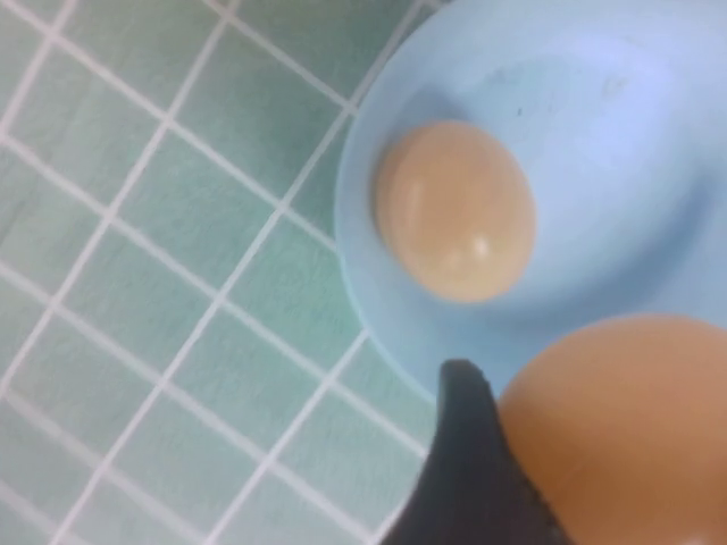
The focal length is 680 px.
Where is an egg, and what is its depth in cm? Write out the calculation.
Pixel: (452, 199)
Edges: (402, 139), (513, 283)
Apparent span = √((513 - 402)² + (283 - 139)²) = 182 px
Physical span ≈ 5.0 cm
Distance = focal length × physical span / apparent span = 680 × 5.0 / 182 = 18.7 cm
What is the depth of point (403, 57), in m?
0.17
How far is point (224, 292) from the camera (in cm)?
23.8
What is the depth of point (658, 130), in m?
0.20
